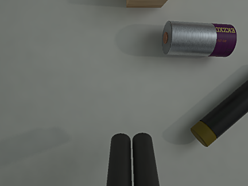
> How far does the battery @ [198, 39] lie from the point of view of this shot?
5.5 in.
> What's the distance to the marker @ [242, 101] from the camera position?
6.2 in.
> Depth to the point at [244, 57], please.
6.7 in.
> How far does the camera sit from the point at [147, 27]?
6.3 in.
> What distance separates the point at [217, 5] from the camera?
6.4 in.
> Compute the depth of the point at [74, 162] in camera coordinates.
6.6 in.
